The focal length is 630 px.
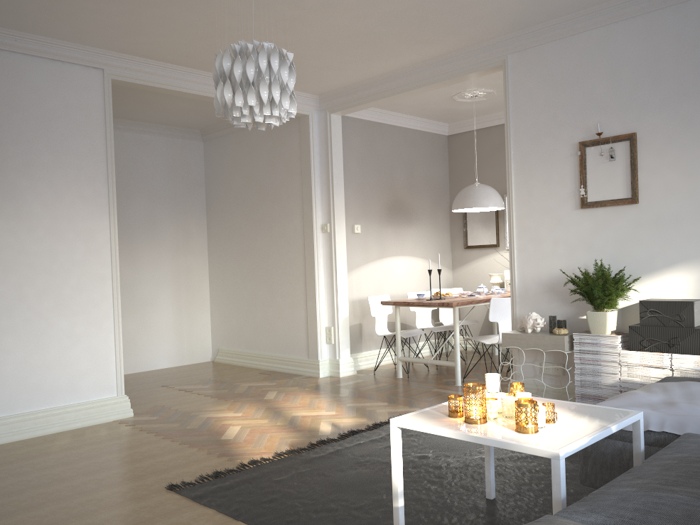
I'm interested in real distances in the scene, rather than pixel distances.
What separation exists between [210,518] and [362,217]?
14.3 feet

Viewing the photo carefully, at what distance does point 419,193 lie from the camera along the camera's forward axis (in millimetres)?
7454

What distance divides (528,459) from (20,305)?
3.48 meters

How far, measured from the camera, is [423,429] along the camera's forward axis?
234 cm

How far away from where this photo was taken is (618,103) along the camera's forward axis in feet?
13.9

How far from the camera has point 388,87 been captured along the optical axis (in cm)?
568

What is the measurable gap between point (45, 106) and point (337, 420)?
3060mm

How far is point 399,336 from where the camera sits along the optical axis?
6057 millimetres

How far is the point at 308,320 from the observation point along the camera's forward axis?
20.9 feet

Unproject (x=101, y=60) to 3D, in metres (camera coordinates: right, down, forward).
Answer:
(-1.87, -1.52, 4.78)

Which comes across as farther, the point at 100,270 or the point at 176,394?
the point at 176,394

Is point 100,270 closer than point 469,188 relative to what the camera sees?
Yes

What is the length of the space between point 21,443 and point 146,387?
1888 mm

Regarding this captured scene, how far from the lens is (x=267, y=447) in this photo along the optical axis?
12.8 ft

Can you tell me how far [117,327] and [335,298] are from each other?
2191mm

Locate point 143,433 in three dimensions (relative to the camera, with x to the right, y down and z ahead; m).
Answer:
(-1.43, 1.18, 4.37)

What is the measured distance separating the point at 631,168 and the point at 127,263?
5191 mm

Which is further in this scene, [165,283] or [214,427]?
[165,283]

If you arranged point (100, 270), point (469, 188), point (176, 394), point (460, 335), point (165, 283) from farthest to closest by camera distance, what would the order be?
point (460, 335) → point (165, 283) → point (469, 188) → point (176, 394) → point (100, 270)

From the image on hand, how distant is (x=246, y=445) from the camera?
3.94 m

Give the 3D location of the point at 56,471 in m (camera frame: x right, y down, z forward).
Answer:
(-1.67, 1.19, 3.59)

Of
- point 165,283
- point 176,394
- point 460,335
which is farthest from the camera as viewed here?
point 460,335

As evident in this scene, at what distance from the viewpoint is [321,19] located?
4312 millimetres
